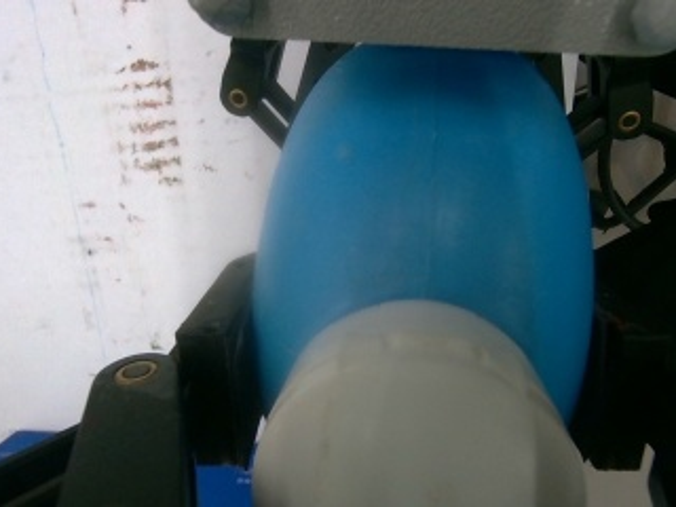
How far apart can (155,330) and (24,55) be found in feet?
0.614

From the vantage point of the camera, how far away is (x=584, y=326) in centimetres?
7.5

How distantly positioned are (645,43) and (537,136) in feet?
0.065

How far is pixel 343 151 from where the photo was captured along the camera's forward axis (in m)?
0.073

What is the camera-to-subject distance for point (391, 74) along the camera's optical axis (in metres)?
0.075

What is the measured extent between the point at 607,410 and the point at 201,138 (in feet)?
0.876

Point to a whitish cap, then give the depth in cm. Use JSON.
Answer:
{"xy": [415, 421], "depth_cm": 5.2}

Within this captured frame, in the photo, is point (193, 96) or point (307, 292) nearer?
point (307, 292)

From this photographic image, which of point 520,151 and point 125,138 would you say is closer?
point 520,151

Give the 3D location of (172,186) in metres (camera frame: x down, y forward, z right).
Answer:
(-0.042, 0.295, -0.105)

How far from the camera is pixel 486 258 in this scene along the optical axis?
6.9 centimetres

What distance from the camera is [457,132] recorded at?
0.071m

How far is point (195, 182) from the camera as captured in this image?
0.964 feet

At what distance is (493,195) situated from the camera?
70 mm

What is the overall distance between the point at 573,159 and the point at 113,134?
11.17 inches

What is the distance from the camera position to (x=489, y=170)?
0.231 ft

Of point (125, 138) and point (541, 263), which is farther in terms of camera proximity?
point (125, 138)

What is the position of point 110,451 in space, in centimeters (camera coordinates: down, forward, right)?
(2.3, 5.3, -2.6)
